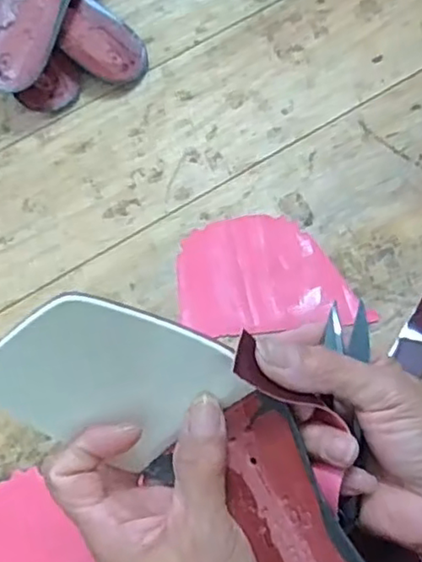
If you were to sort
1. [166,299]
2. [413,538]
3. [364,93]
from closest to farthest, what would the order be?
[413,538] < [166,299] < [364,93]

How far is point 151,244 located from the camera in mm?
465

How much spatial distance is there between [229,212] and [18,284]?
0.158 meters

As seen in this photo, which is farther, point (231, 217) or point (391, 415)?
point (231, 217)

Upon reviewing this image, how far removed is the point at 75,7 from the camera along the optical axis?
20.86 inches

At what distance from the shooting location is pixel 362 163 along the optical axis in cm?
47.5

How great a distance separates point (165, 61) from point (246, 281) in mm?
204

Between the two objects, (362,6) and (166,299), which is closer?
(166,299)

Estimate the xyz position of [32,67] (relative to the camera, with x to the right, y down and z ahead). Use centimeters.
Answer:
(-13.2, -15.9, 50.4)

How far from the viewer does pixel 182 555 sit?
25.9 cm

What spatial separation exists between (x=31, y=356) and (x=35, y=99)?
0.983ft

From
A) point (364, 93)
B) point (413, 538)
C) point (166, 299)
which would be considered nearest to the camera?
point (413, 538)

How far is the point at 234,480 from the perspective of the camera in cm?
29.1

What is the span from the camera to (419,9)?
1.730ft

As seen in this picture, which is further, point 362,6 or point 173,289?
point 362,6

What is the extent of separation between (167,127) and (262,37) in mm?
112

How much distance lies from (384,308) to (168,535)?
0.229 m

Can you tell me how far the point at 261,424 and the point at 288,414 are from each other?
0.053ft

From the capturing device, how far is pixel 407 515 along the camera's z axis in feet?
0.866

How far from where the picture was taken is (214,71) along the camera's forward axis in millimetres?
521

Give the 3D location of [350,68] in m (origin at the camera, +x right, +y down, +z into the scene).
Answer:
(0.111, -0.167, 0.509)

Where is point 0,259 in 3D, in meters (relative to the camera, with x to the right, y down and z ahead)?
(-0.150, -0.015, 0.475)

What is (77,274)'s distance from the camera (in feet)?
1.522
